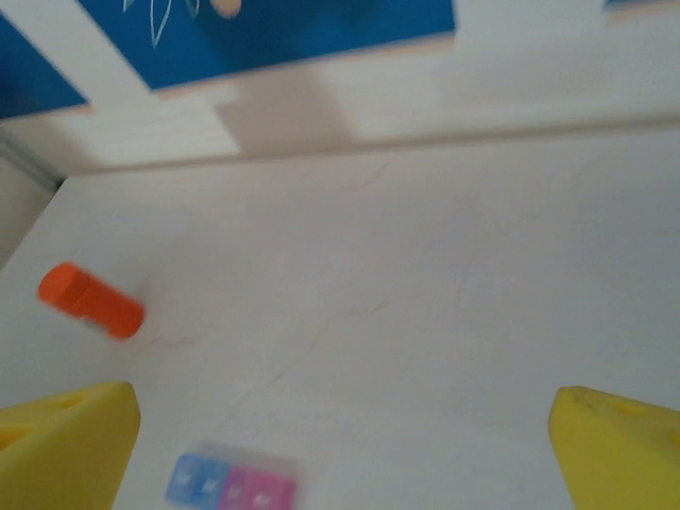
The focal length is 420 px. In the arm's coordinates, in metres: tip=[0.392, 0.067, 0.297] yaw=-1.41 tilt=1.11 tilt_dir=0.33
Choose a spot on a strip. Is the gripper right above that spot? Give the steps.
Strip: pixel (232, 483)
Going straight down, the gripper lands at: (459, 507)
Error right in the picture ≈ -0.185 m
Error up in the picture ≈ 0.018 m
Picture right, in the arm's axes = (cos(yaw), sin(yaw)) = (cos(-1.41), sin(-1.41)) = (0.160, -0.987)
Picture up, in the arm's axes = (-sin(yaw), cos(yaw)) = (0.987, 0.160)
Move = error right × picture right + error up × picture up = -0.185 × (0.160, -0.987) + 0.018 × (0.987, 0.160) = (-0.012, 0.185) m
New position = tip + move = (0.392, 0.067) + (-0.012, 0.185) = (0.380, 0.252) m
Distance to move = √((-0.012)² + 0.185²) = 0.185 m
Lined up (within 0.02 m)? 0.185 ≥ 0.02, so no
